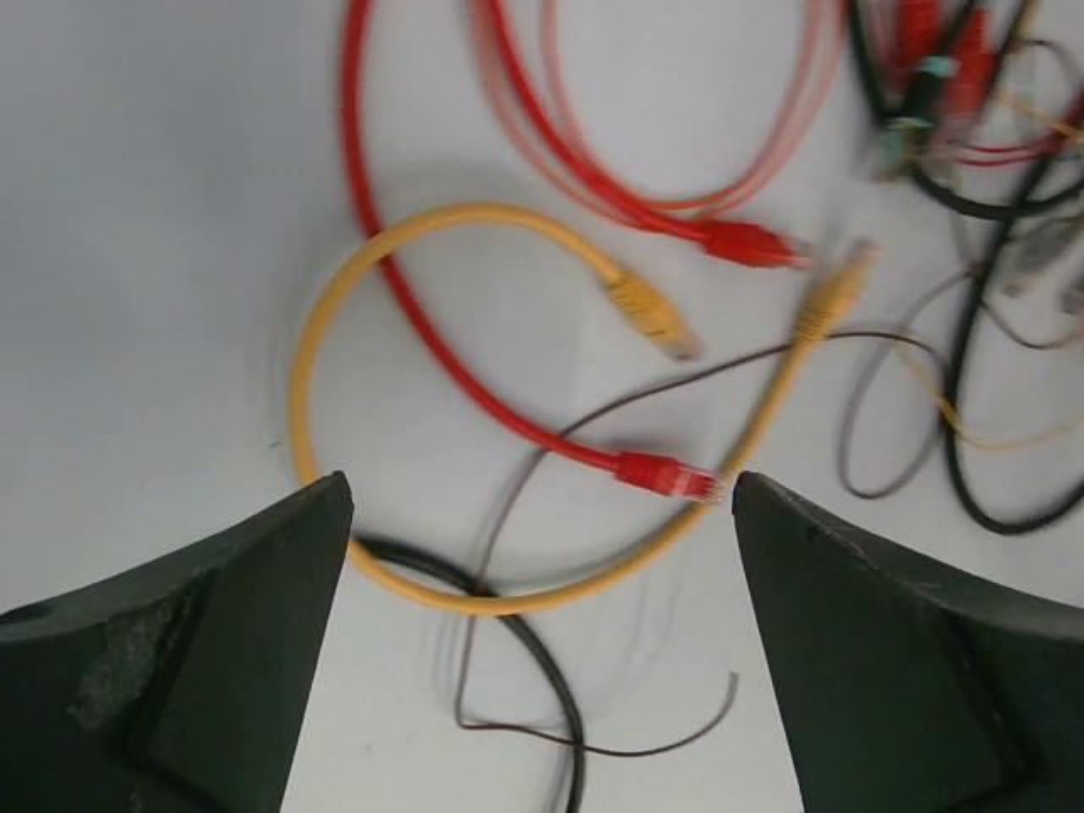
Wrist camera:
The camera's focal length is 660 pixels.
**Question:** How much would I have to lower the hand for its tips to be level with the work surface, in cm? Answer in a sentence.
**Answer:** The tool tip's height over the work surface is 7.4cm.

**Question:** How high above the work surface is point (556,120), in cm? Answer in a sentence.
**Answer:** Relative to the work surface, the height of point (556,120) is 0.0cm.

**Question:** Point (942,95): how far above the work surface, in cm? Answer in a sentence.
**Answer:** Relative to the work surface, the height of point (942,95) is 1.7cm.

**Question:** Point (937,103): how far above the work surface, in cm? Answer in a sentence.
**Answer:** Measured up from the work surface, point (937,103) is at 1.7cm.

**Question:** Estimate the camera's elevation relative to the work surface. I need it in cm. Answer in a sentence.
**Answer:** The camera is 20.0cm above the work surface.

